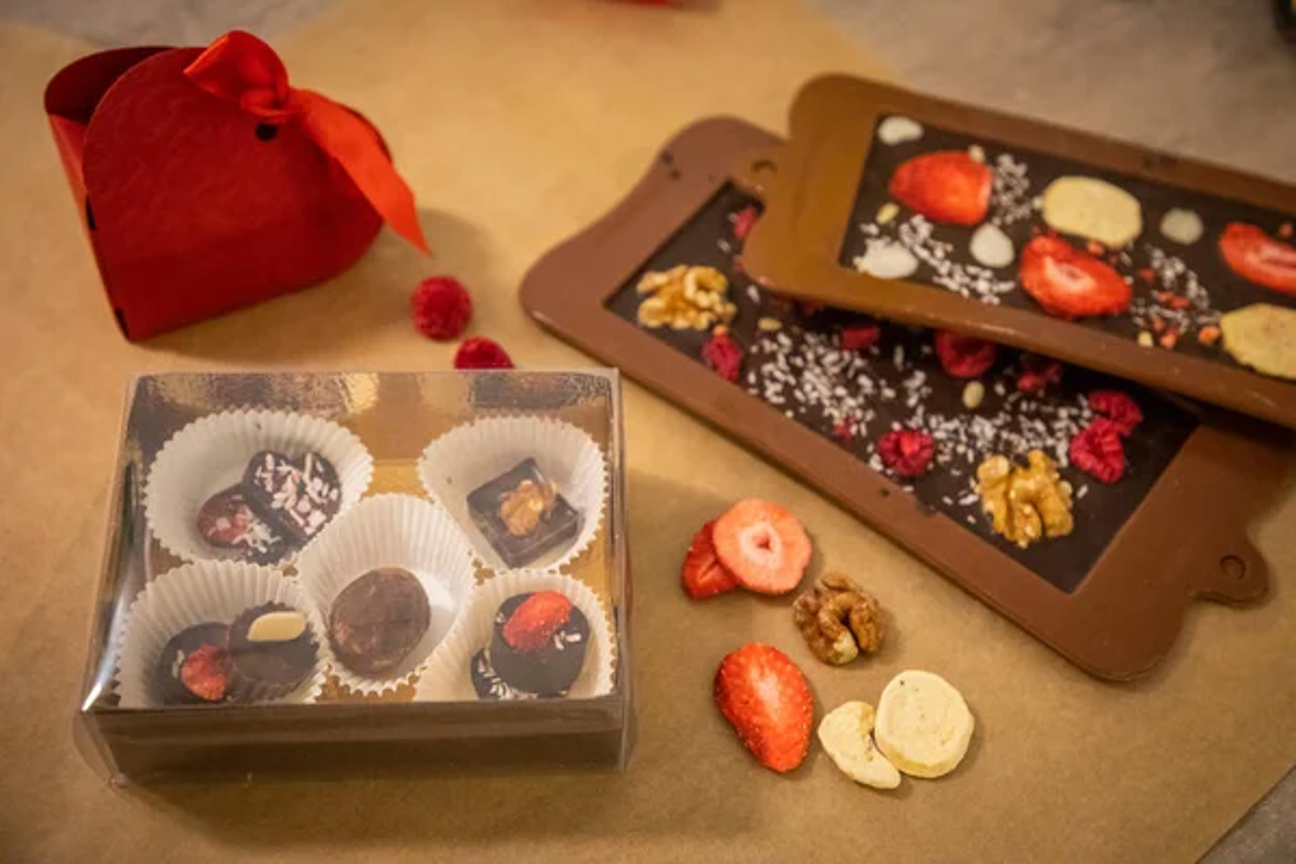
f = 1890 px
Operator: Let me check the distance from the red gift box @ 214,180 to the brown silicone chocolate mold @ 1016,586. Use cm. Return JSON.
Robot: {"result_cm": 22.8}
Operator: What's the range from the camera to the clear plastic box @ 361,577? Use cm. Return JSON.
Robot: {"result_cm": 44.4}
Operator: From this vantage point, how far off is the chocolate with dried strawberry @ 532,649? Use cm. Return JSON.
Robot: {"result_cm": 42.8}
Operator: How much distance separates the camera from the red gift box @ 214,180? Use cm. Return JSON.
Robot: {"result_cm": 48.4}
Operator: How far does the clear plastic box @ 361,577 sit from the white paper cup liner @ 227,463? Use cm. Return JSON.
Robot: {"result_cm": 4.6}
